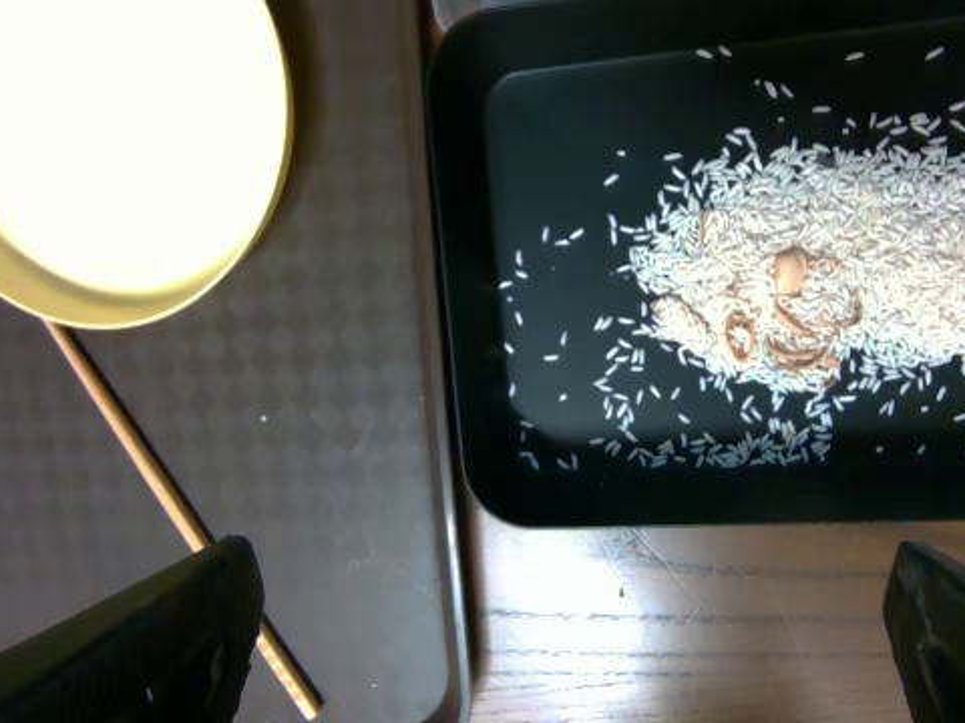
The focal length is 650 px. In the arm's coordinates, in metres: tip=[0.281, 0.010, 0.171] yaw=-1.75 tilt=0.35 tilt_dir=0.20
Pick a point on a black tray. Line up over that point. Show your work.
Black tray: pixel (567, 81)
Spot straight below the gripper: (625, 396)
Error right in the picture ≈ -0.024 m
Error up in the picture ≈ 0.128 m
Picture right, in the arm's axes = (cos(yaw), sin(yaw)) = (cos(-1.75), sin(-1.75)) = (-0.178, -0.984)
Picture up, in the arm's axes = (-sin(yaw), cos(yaw)) = (0.984, -0.178)
Move = error right × picture right + error up × picture up = -0.024 × (-0.178, -0.984) + 0.128 × (0.984, -0.178) = (0.130, 0.001) m
Goal = tip + move = (0.281, 0.010) + (0.130, 0.001) = (0.411, 0.011) m
Length of the move = √(0.130² + 0.001²) = 0.130 m
Already lined up (within 0.02 m)? 0.130 ≥ 0.02, so no
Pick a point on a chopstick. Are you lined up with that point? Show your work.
Chopstick: pixel (161, 485)
Spot straight below the gripper: (625, 396)
Error right in the picture ≈ -0.221 m
Error up in the picture ≈ -0.049 m
Picture right, in the arm's axes = (cos(yaw), sin(yaw)) = (cos(-1.75), sin(-1.75)) = (-0.178, -0.984)
Picture up, in the arm's axes = (-sin(yaw), cos(yaw)) = (0.984, -0.178)
Move = error right × picture right + error up × picture up = -0.221 × (-0.178, -0.984) + (-0.049) × (0.984, -0.178) = (-0.009, 0.226) m
Goal = tip + move = (0.281, 0.010) + (-0.009, 0.226) = (0.272, 0.236) m
Length of the move = √((-0.009)² + 0.226²) = 0.226 m
Lined up (within 0.02 m)? 0.226 ≥ 0.02, so no
